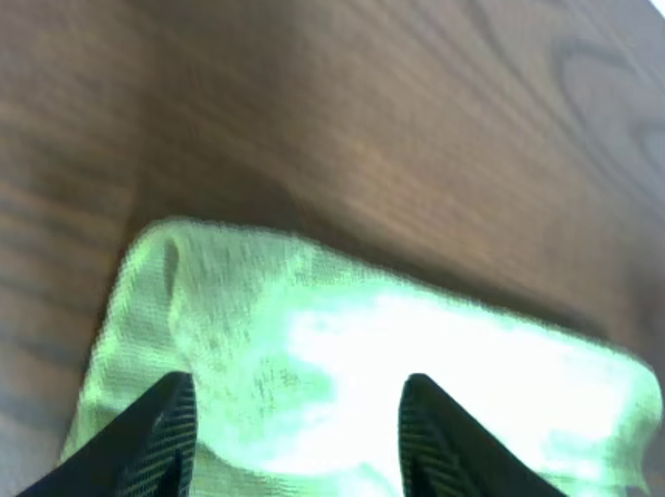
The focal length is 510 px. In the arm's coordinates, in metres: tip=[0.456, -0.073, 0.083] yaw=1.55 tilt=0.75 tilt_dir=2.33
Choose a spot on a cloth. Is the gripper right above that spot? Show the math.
Cloth: at (299, 332)
Spot straight below the gripper: (141, 325)
Offset right in the image ~ 0.051 m
Offset up in the image ~ -0.004 m
Image right, in the arm's axes = (cos(yaw), sin(yaw)) = (cos(1.55), sin(1.55)) = (0.021, 1.000)
Image up, in the arm's axes = (-sin(yaw), cos(yaw)) = (-1.000, 0.021)
Move = offset right * image right + offset up * image up = 0.051 * (0.021, 1.000) + (-0.004) * (-1.000, 0.021) = (0.005, 0.051) m
Target = tip + move = (0.456, -0.073) + (0.005, 0.051) = (0.461, -0.022) m
Length of the move = sqrt(0.005**2 + 0.051**2) = 0.051 m
Lined up (within 0.02 m)? 0.051 >= 0.02, so no
